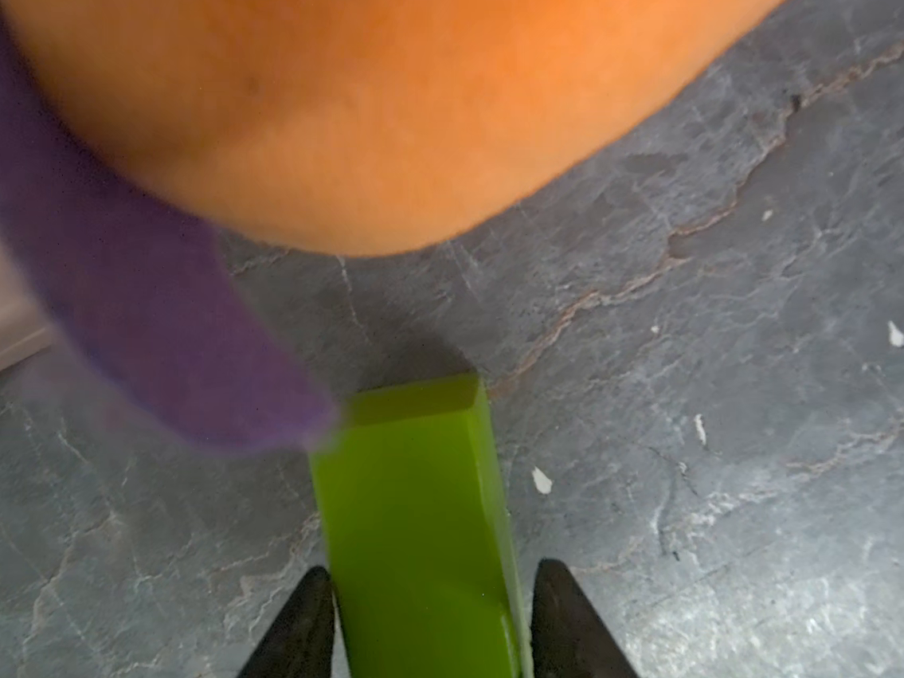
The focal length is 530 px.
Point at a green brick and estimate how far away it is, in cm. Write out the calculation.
Location: (409, 480)
Edges: (340, 611), (516, 579)
Size in pixels = sqrt((516 - 340)**2 + (611 - 579)**2) = 179 px
True size ~ 2.9 cm
Distance = focal length * true size / size in pixels = 530 * 2.9 / 179 = 8.6 cm
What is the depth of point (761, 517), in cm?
10.7
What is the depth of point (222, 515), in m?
0.122
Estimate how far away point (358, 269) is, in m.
0.115
